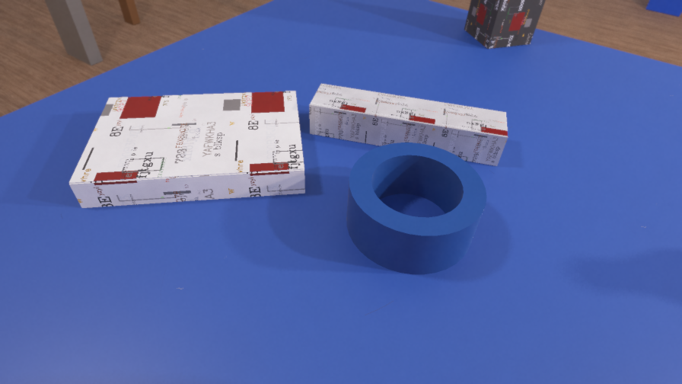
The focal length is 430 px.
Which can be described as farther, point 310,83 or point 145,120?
point 310,83

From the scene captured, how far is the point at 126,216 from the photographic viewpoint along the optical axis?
382mm

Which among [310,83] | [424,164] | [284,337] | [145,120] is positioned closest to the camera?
[284,337]

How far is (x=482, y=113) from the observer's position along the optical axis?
45.5 centimetres

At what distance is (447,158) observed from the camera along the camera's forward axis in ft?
1.255

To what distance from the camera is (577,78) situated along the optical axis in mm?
601

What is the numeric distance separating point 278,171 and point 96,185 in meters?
0.157

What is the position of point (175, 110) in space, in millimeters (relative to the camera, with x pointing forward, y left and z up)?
(452, 174, 85)

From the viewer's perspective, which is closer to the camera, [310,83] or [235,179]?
[235,179]

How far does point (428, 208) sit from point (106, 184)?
0.947ft

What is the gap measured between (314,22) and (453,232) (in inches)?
20.12

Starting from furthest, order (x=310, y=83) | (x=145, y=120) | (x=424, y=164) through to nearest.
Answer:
(x=310, y=83) → (x=145, y=120) → (x=424, y=164)

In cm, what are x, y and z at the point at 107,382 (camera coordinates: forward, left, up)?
(27.8, 15.1, -12.3)

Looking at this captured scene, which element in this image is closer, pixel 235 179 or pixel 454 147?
pixel 235 179

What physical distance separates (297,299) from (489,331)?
0.143 metres

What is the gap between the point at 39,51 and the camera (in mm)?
1860

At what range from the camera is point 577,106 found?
21.51 inches

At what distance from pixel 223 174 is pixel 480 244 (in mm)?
235

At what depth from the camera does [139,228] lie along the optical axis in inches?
14.65

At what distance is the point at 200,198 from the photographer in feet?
1.308

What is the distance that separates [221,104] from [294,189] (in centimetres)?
13.8

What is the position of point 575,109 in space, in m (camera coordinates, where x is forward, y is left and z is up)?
(0.541, -0.296, 0.104)

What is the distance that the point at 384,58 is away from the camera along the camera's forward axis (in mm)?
622
